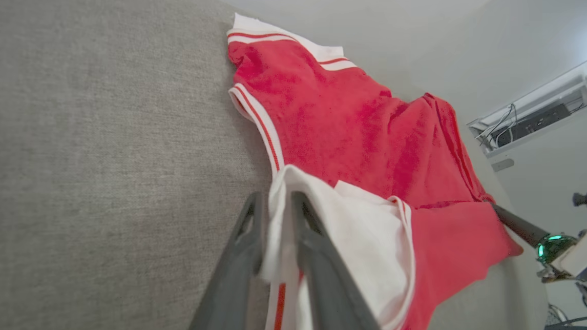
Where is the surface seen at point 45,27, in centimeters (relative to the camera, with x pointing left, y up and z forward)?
(15.2, 8.4, 13.8)

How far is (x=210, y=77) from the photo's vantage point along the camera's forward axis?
19.0 centimetres

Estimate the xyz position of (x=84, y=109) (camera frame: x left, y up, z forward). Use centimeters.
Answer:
(11.5, 3.0, 12.9)

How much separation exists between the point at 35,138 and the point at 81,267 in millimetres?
67

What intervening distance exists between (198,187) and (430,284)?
0.707 feet

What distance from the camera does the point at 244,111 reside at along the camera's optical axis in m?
0.185

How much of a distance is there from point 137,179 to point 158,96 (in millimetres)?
60

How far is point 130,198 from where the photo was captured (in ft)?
0.406

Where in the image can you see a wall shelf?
(531, 122)

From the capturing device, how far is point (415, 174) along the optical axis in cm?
28.3

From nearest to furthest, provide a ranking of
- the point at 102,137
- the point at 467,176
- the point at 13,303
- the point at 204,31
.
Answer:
the point at 13,303
the point at 102,137
the point at 204,31
the point at 467,176

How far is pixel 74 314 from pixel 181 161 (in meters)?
0.084

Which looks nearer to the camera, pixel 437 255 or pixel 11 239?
pixel 11 239

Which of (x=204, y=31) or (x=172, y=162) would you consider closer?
(x=172, y=162)

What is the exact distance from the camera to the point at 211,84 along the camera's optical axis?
187mm

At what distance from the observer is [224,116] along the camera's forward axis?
17.9 cm

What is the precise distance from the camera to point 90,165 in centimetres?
12.0

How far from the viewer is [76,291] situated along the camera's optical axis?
0.098 m
